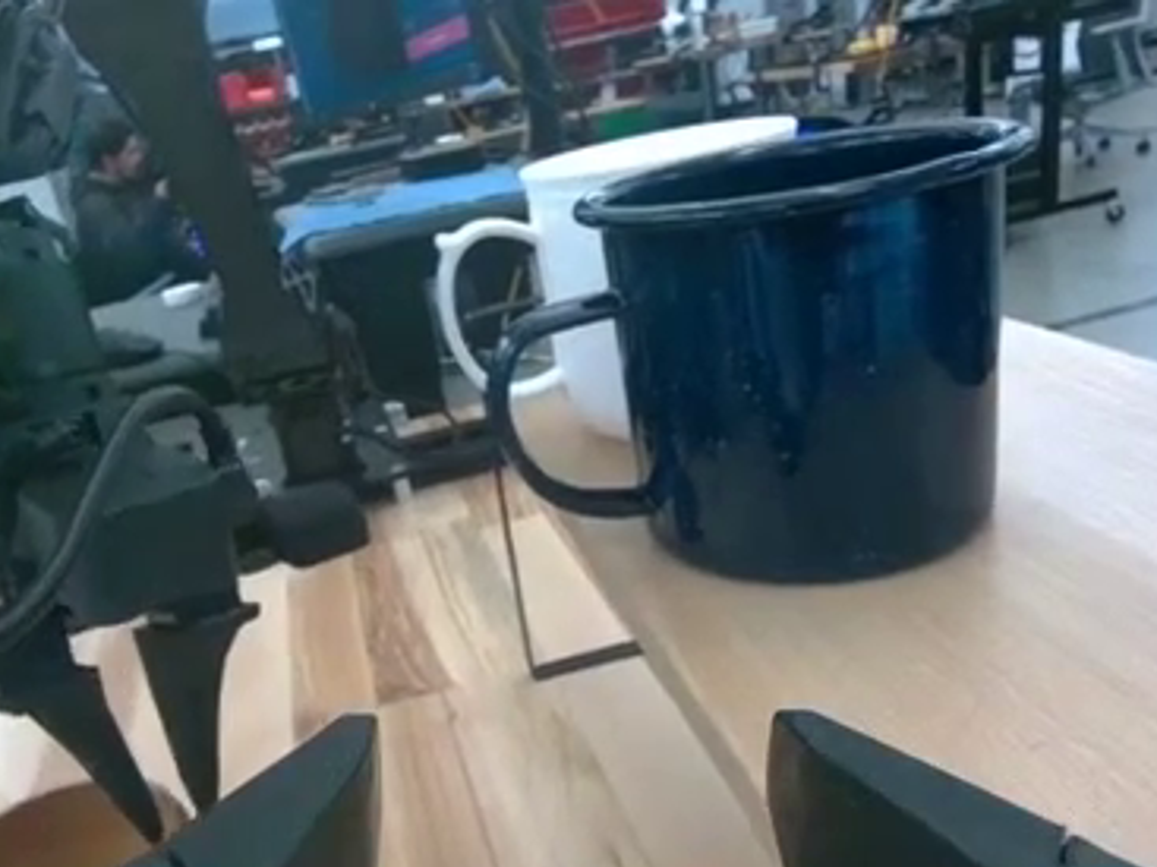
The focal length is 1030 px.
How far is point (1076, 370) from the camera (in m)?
0.332
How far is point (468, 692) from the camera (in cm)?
50.7
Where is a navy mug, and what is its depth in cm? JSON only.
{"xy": [821, 332], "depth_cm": 21.2}
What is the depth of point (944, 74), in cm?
454.3
